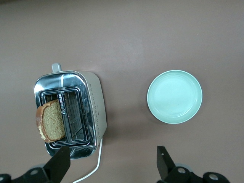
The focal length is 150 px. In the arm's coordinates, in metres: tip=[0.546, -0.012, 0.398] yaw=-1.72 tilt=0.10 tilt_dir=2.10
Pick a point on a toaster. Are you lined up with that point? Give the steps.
Toaster: at (93, 110)
Where the gripper would land: (128, 93)
Error right in the picture ≈ -0.092 m
Error up in the picture ≈ -0.022 m
Picture right, in the arm's axes = (cos(yaw), sin(yaw)) = (cos(-1.72), sin(-1.72)) = (-0.149, -0.989)
Picture up, in the arm's axes = (-sin(yaw), cos(yaw)) = (0.989, -0.149)
Move = error right × picture right + error up × picture up = -0.092 × (-0.149, -0.989) + (-0.022) × (0.989, -0.149) = (-0.008, 0.094) m
Target = tip + move = (0.546, -0.012) + (-0.008, 0.094) = (0.538, 0.082) m
Length of the move = √((-0.008)² + 0.094²) = 0.094 m
Lined up (within 0.02 m)? 0.094 ≥ 0.02, so no
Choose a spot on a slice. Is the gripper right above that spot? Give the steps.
Slice: at (51, 121)
Where the gripper would land: (128, 93)
Error right in the picture ≈ -0.195 m
Error up in the picture ≈ -0.041 m
Picture right, in the arm's axes = (cos(yaw), sin(yaw)) = (cos(-1.72), sin(-1.72)) = (-0.149, -0.989)
Picture up, in the arm's axes = (-sin(yaw), cos(yaw)) = (0.989, -0.149)
Move = error right × picture right + error up × picture up = -0.195 × (-0.149, -0.989) + (-0.041) × (0.989, -0.149) = (-0.011, 0.199) m
Target = tip + move = (0.546, -0.012) + (-0.011, 0.199) = (0.535, 0.187) m
Length of the move = √((-0.011)² + 0.199²) = 0.199 m
Lined up (within 0.02 m)? 0.199 ≥ 0.02, so no
